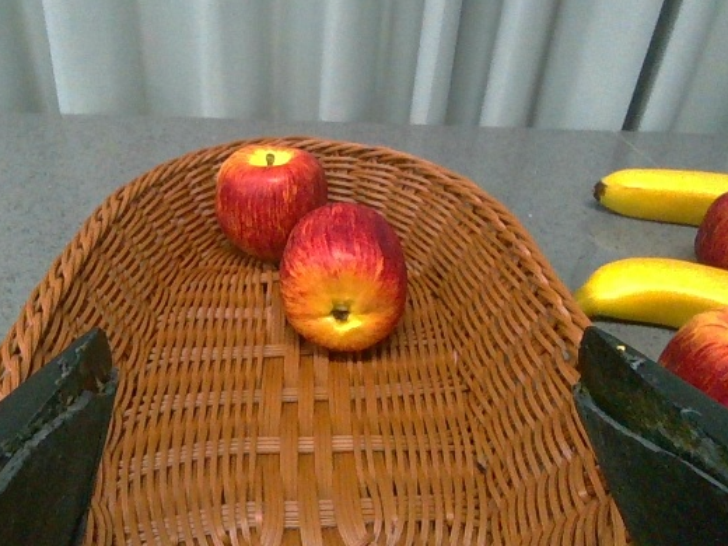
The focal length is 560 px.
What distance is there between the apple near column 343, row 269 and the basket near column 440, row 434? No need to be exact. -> 8 centimetres
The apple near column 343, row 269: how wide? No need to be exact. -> 6 centimetres
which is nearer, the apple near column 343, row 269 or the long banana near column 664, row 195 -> the apple
